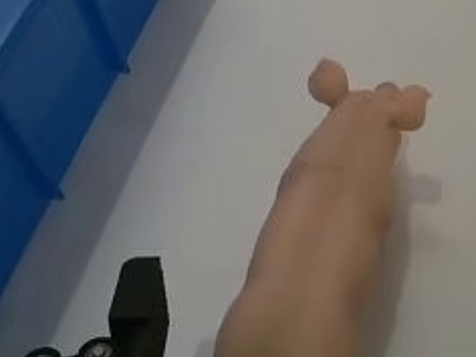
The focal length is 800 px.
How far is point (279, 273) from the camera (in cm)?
17.0
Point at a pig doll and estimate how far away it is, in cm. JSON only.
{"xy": [287, 351], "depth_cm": 16.1}
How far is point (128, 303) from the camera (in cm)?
16.0
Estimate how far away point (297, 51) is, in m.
0.268
